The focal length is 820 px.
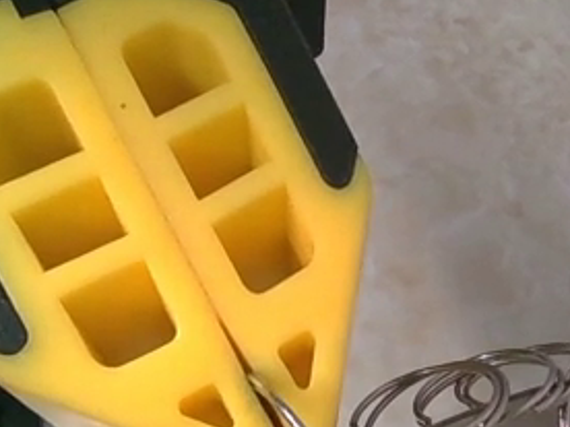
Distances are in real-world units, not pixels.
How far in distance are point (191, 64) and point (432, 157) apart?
41.5 centimetres

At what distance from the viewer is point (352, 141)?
4.00 inches

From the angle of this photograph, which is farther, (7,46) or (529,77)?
(529,77)

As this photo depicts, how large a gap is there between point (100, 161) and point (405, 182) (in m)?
0.41

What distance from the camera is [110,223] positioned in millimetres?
101

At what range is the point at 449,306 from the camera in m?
0.44

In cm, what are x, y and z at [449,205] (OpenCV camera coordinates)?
(9.9, -0.5, 48.2)

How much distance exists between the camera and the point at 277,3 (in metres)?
0.10

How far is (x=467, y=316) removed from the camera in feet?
1.42

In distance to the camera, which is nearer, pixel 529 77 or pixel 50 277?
pixel 50 277

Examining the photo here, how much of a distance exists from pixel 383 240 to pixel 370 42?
0.562 feet

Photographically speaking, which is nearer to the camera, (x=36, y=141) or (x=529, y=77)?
(x=36, y=141)

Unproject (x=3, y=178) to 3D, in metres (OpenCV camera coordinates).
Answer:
(-0.033, -0.004, 0.098)

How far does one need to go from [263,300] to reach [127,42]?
3.4cm

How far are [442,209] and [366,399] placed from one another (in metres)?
0.14

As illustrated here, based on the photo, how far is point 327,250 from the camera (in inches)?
3.89

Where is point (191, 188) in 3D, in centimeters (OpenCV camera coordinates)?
(-1.1, -0.3, 9.7)

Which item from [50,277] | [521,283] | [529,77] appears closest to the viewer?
[50,277]

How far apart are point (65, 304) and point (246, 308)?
2.0cm

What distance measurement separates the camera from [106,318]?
0.10 m

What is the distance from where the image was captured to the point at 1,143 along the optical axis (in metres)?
0.10

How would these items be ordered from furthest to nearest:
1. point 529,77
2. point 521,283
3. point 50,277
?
point 529,77
point 521,283
point 50,277

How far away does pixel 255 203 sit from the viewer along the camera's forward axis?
9.9 cm
